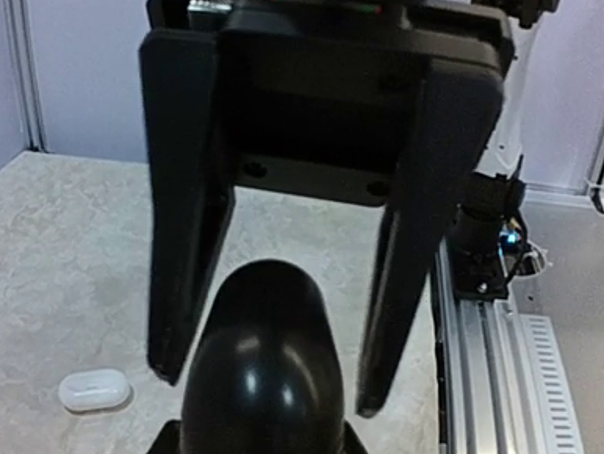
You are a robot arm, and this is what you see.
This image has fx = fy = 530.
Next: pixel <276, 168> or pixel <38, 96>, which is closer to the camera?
Pixel <276, 168>
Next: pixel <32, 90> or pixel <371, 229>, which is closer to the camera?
Pixel <371, 229>
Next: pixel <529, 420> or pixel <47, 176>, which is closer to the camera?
Pixel <529, 420>
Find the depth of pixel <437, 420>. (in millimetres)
468 mm
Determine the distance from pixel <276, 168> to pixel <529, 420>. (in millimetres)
429 mm
